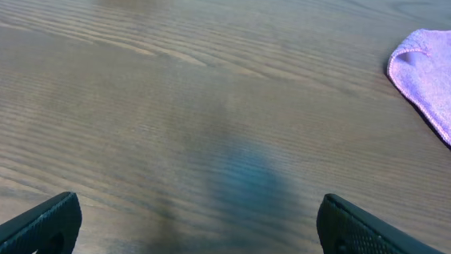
The lilac cloth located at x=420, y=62 closer than 200 mm to the fingertips? Write 1 for yes and 0 for no.
0
